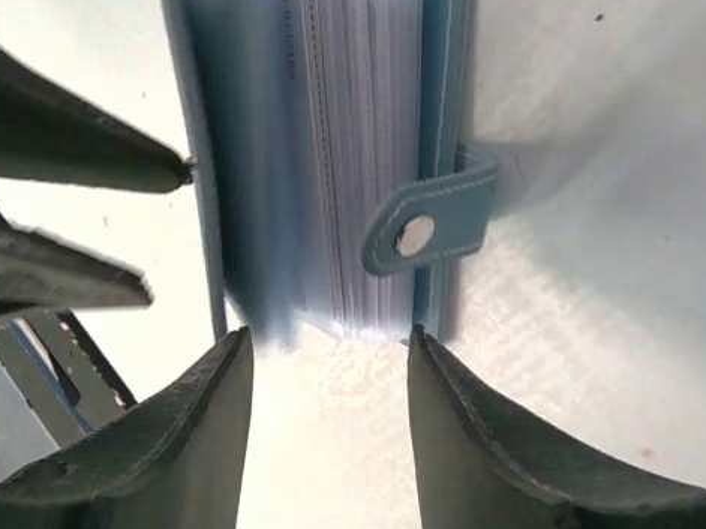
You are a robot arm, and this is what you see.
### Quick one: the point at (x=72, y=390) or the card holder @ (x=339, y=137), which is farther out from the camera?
the point at (x=72, y=390)

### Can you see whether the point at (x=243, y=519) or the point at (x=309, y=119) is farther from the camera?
the point at (x=243, y=519)

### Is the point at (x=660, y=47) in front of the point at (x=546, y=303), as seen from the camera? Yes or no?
yes

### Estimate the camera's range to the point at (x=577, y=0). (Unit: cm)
roughly 13.4 cm

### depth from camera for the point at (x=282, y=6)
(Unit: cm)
roughly 13.7 cm

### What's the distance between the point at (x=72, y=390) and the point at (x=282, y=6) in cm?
roughly 32.1 cm

